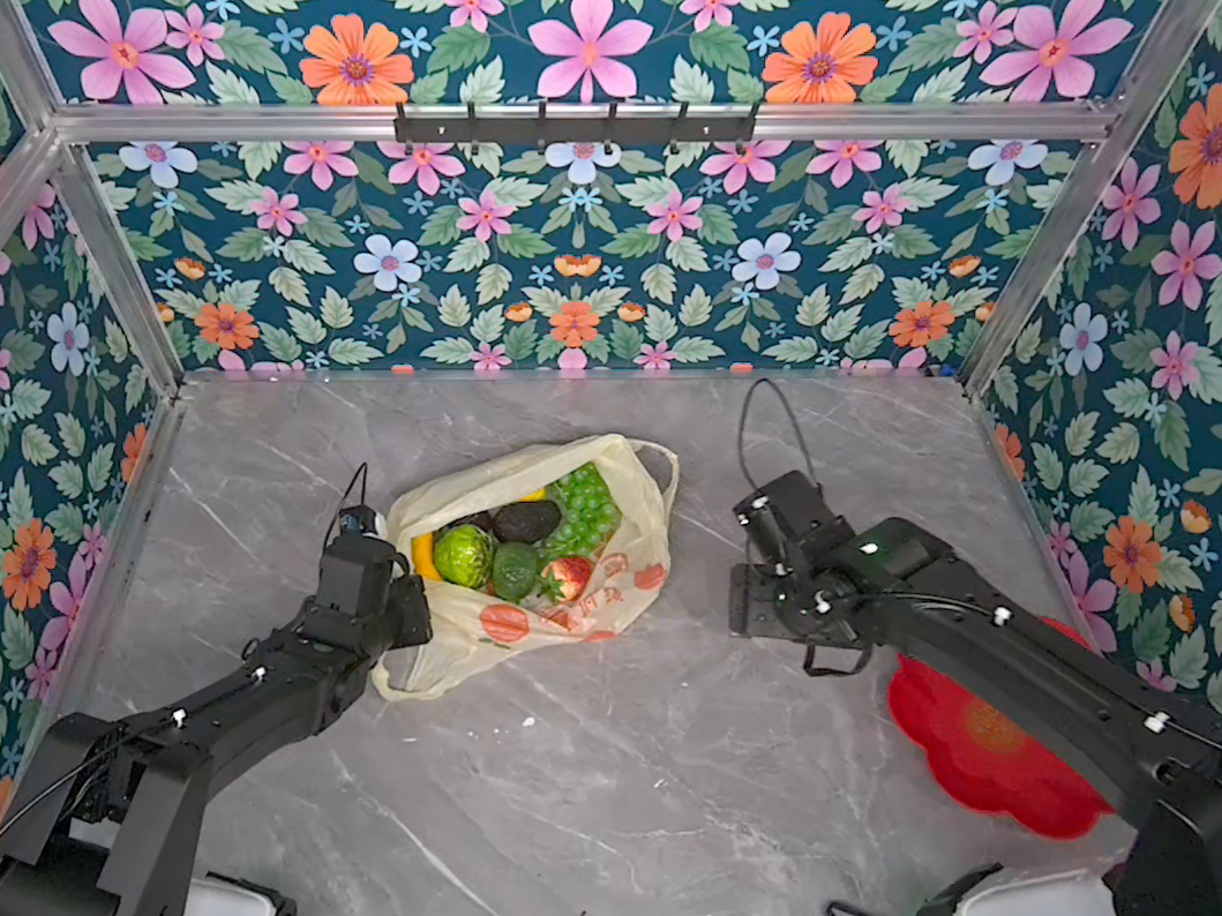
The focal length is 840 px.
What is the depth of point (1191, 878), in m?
0.42
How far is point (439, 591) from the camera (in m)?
0.95
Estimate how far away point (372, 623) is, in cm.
77.5
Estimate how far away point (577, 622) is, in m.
0.95
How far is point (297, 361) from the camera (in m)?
1.25
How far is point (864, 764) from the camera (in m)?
0.88
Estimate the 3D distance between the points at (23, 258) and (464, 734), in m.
0.71
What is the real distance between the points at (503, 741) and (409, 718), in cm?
10.6
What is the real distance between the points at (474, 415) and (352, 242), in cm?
28.5
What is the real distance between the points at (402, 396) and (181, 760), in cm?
79.8
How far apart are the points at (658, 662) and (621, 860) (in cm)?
21.6
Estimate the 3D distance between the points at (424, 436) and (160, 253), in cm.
41.6
